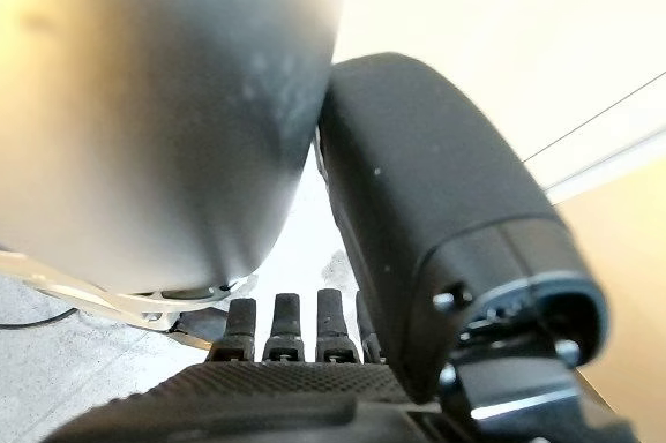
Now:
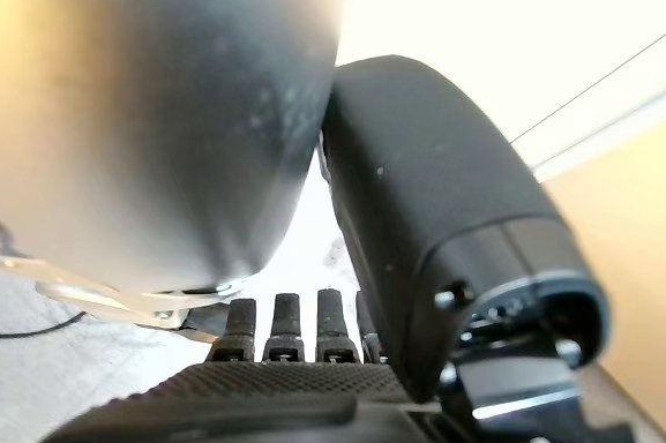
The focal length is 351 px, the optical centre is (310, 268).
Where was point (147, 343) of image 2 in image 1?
[137, 343]
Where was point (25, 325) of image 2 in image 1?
[17, 317]
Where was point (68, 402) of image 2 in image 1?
[53, 397]
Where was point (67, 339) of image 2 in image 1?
[57, 334]
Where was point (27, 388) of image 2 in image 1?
[12, 380]
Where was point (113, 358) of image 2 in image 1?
[102, 356]
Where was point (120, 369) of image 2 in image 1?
[108, 368]
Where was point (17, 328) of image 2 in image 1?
[9, 319]
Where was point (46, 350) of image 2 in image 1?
[36, 343]
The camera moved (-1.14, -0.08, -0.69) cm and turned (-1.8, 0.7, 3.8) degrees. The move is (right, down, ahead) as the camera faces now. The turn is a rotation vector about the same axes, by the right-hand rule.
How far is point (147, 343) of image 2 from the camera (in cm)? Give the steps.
Match in image 1: (137, 343)
Lens distortion: small
With the camera's turn undone = (137, 343) rotated by (1.8, -0.7, -3.8) degrees = (138, 343)
Disparity in x = 138 - 147 = -9 px, too small to triangulate
Depth: about 58.6 cm
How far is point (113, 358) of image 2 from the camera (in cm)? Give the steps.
Match in image 1: (102, 356)
Lens distortion: small
With the camera's turn undone = (102, 356) rotated by (1.8, -0.7, -3.8) degrees = (104, 359)
Disparity in x = 104 - 113 = -9 px, too small to triangulate
Depth: about 56.9 cm
